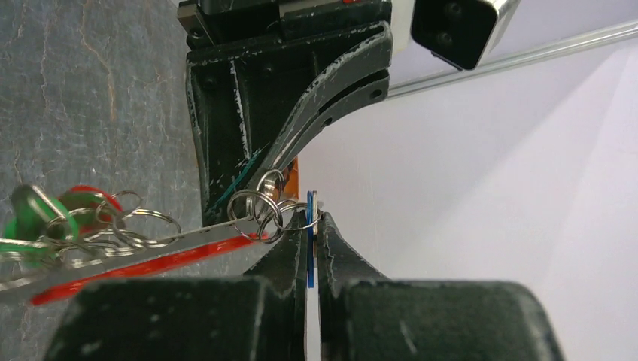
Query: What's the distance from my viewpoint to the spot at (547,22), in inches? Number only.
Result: 29.7
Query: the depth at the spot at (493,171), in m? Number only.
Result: 0.775
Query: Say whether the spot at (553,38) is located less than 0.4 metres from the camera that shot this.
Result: No.
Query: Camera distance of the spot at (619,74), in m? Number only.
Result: 0.746
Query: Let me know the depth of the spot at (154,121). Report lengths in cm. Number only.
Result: 51.7
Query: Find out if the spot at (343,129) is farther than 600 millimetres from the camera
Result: Yes.
